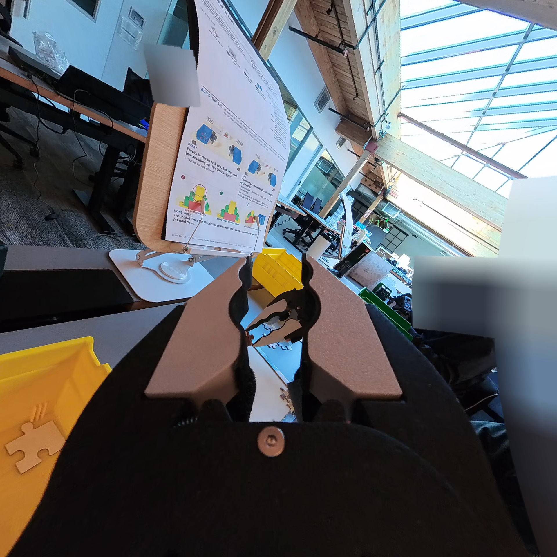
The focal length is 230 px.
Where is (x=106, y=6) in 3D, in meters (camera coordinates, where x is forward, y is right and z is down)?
(2.838, -2.091, -3.307)

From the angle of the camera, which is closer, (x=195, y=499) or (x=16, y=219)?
(x=195, y=499)

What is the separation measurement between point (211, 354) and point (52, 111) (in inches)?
64.56

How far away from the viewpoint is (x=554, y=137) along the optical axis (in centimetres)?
464.2

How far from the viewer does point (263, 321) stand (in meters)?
0.471

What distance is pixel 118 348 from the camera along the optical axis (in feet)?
1.132

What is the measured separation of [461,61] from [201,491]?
21.917 ft

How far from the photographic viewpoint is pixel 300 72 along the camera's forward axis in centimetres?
466.6

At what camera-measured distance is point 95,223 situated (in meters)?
1.709

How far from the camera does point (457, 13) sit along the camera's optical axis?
11.656 feet

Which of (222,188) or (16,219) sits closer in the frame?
(222,188)

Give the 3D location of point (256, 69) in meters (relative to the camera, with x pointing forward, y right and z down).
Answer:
(0.469, -0.045, -0.420)

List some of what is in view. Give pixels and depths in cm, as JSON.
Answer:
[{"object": "white document stand", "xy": [144, 277], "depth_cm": 49.3}, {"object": "printed instruction sheet", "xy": [235, 156], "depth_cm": 43.6}]

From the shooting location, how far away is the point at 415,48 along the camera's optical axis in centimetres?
432.5

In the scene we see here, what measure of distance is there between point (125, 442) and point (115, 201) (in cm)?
256.9

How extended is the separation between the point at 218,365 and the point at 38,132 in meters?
3.520

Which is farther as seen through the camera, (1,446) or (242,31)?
(242,31)

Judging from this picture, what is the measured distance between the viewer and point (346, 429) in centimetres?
5.2
